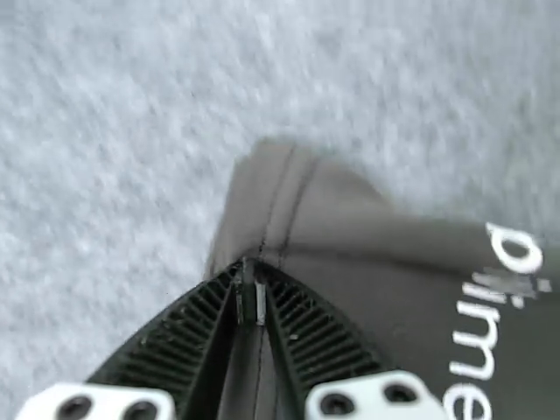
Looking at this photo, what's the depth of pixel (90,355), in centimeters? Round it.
14 centimeters.
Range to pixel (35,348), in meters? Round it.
0.14 meters.
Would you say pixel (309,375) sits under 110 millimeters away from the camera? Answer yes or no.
Yes.
